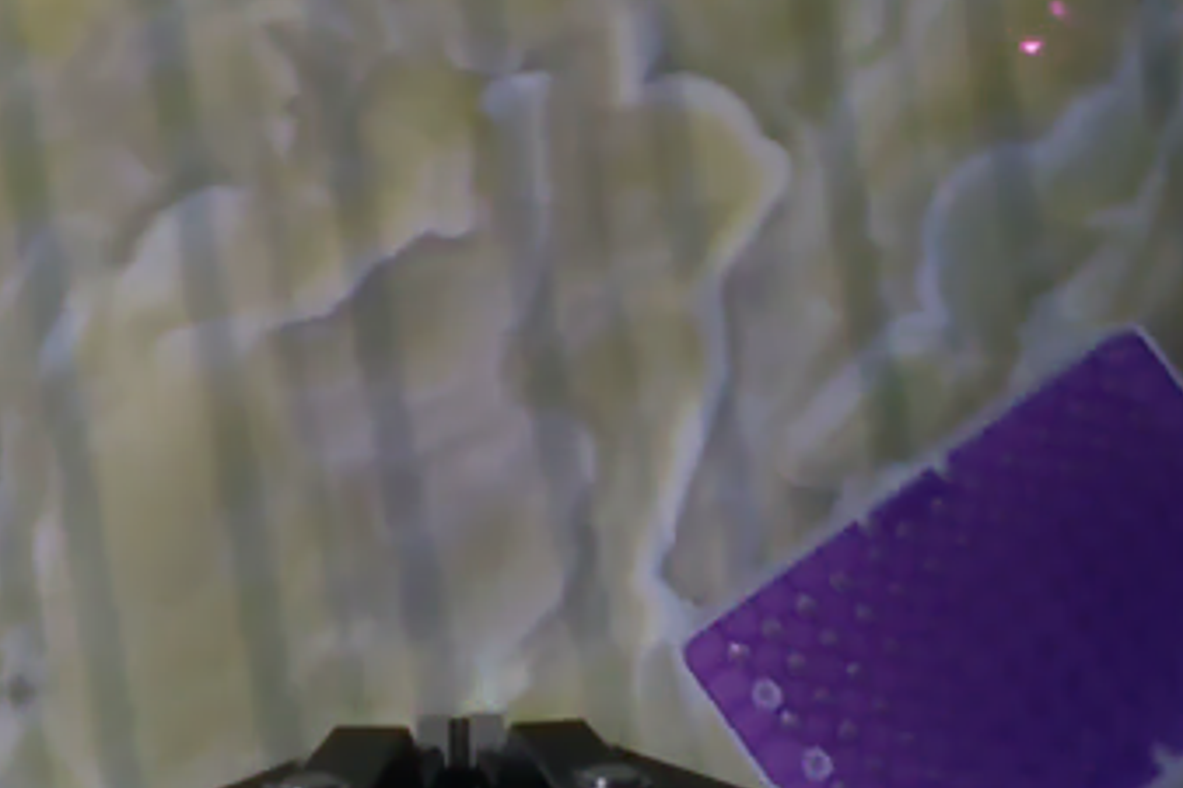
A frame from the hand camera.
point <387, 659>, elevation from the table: 0.0 cm.
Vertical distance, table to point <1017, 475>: 4.3 cm.
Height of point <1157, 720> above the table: 4.4 cm.
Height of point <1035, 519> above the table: 4.4 cm.
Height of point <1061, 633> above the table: 4.4 cm.
